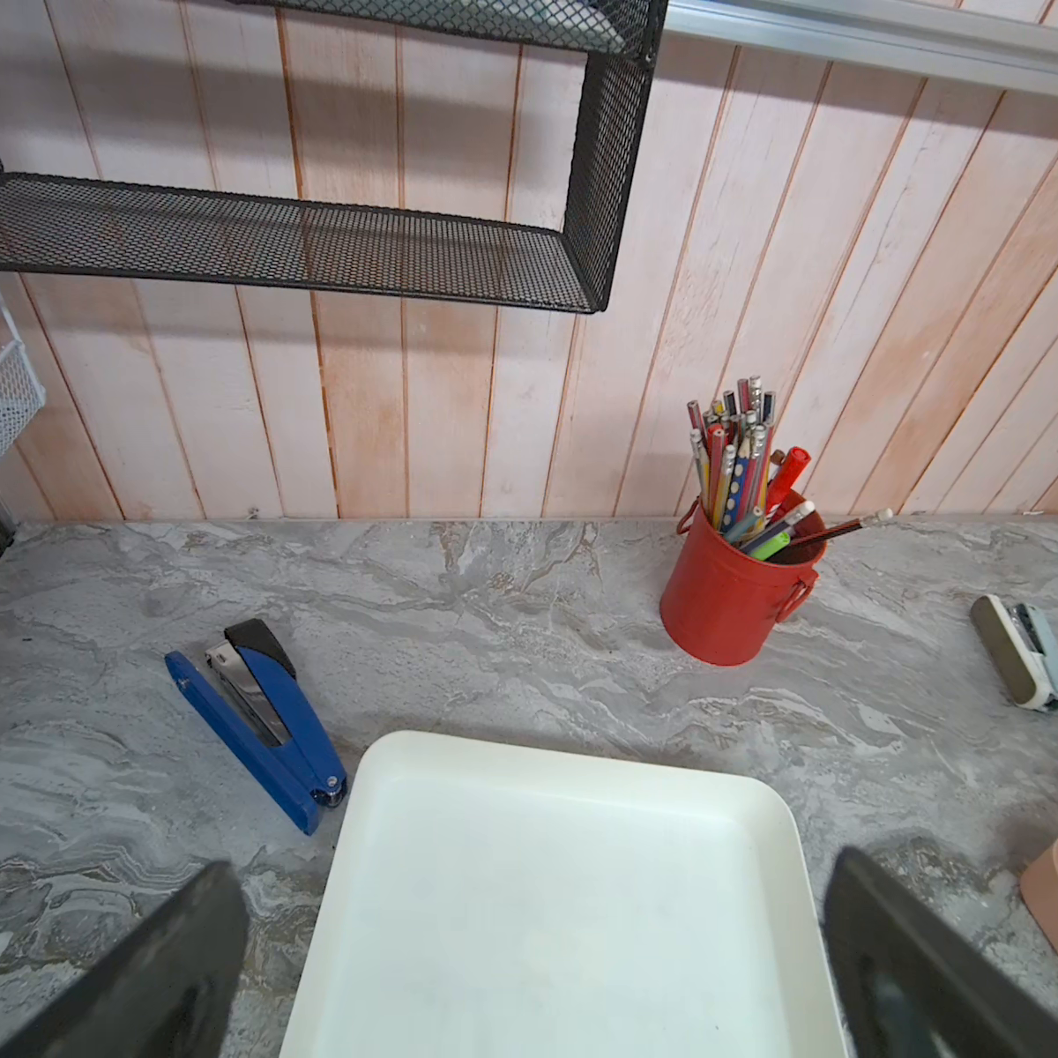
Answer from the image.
<question>If the blue stapler at 258,711 is going to bump into the small grey stapler at 1017,633 by moving sideways, it has to move which way in the picture, left or right?</question>
<answer>right</answer>
<question>If this shot were displayed unmirrored, unlike a selfie preview, is the small grey stapler at 1017,633 on the left or right of the blue stapler at 258,711?</question>
<answer>right</answer>
